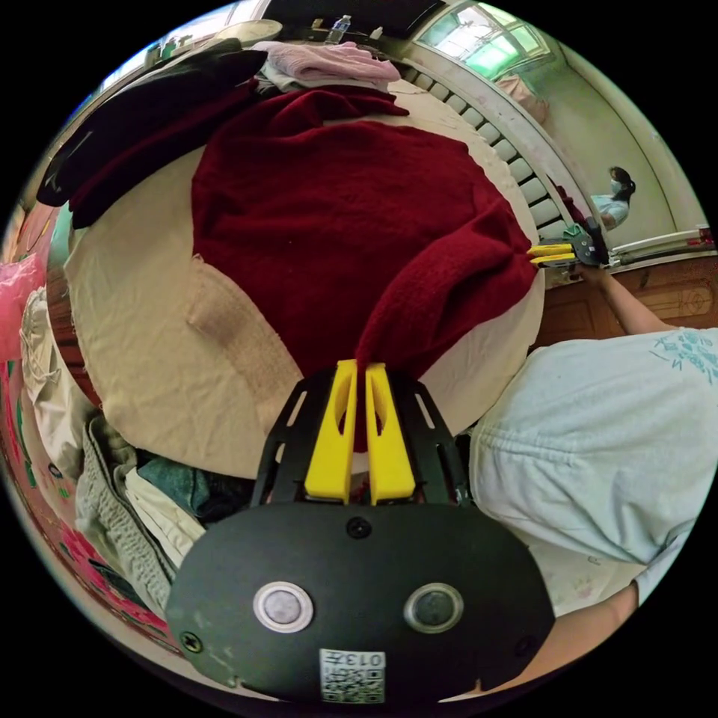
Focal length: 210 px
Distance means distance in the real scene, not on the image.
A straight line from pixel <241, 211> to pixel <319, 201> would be 4.1 in long.
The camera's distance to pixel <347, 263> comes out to 9.6 in.
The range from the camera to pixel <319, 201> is 9.1 in.
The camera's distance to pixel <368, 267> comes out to 9.9 in.
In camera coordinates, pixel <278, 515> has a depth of 1.8 in.
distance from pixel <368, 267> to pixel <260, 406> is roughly 8.4 in
